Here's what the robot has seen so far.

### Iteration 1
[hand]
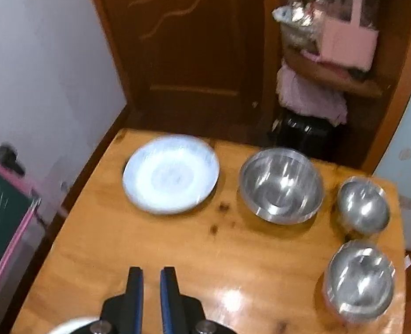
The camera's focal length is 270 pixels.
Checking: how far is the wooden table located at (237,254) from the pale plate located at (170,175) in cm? It's about 20.2 cm.
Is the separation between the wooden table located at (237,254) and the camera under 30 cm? nope
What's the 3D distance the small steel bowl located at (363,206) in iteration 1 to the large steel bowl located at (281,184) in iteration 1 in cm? Roughly 16.5 cm.

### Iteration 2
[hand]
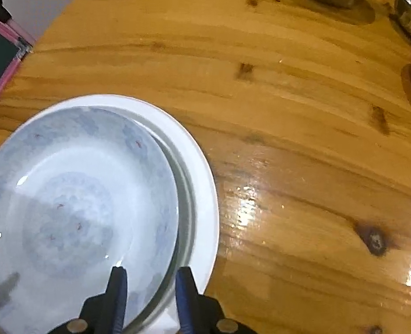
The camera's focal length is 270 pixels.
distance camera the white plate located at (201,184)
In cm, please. Roughly 17.7 cm.
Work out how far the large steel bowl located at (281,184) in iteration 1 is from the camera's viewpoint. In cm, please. Roughly 48.8 cm.
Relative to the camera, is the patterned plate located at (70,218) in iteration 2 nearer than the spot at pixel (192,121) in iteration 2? yep
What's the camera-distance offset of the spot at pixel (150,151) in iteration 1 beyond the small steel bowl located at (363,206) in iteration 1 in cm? 12.0 cm more distance.
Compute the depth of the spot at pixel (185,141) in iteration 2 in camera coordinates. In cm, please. 19.2 cm or so.
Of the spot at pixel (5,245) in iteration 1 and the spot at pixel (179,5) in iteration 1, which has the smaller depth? the spot at pixel (5,245) in iteration 1
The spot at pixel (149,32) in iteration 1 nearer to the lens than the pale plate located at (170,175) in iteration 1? nope
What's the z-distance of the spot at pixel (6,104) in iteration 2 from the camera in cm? Estimated at 25.7 cm.
